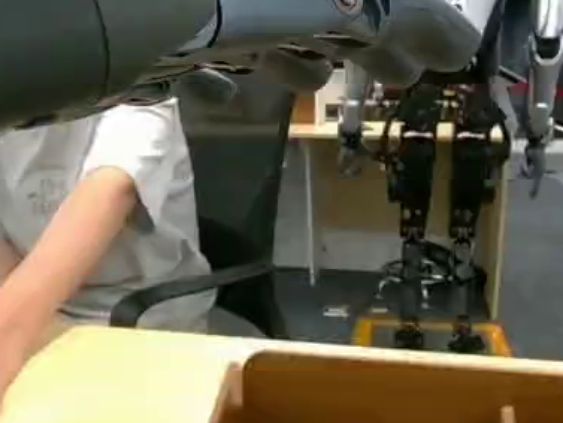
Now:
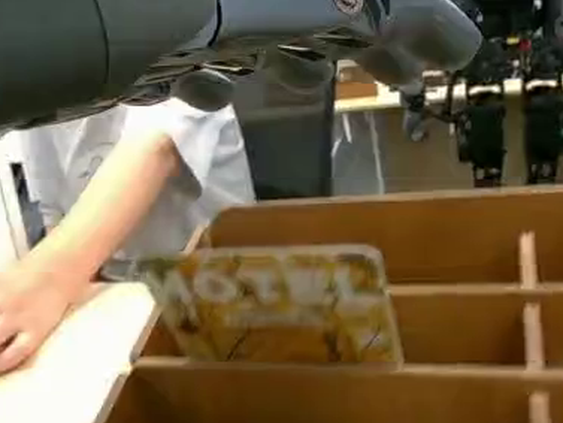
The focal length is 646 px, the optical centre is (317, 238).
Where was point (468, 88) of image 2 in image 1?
[402, 132]
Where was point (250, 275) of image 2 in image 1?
out of view
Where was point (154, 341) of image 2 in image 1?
out of view
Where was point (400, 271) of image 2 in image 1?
out of view
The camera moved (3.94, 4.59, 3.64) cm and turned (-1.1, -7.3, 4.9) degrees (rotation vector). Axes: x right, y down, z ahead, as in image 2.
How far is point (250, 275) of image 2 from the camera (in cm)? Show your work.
Match in image 1: out of view, so can't triangulate
Estimated depth ≈ 13.0 cm
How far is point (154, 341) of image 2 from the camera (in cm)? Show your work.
Match in image 1: out of view, so can't triangulate
Estimated depth ≈ 16.9 cm
